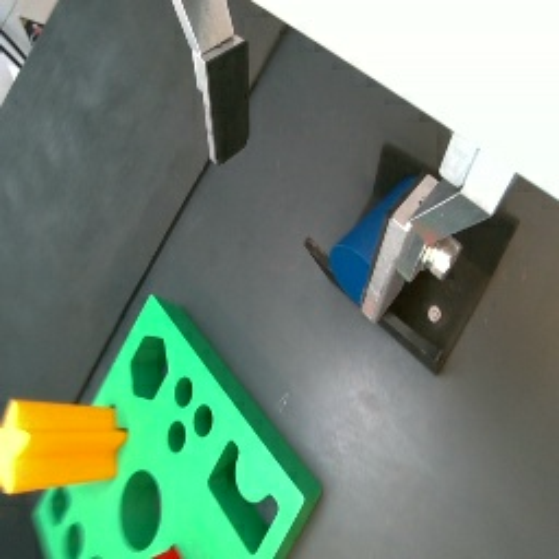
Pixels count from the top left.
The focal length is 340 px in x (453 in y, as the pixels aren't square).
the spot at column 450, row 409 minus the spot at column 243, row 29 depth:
-14.8 cm
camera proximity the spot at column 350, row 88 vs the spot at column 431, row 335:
The spot at column 431, row 335
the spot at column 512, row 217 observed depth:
25.7 cm
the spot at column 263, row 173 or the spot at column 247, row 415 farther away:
The spot at column 263, row 173
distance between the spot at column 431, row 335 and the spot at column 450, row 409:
4.7 cm
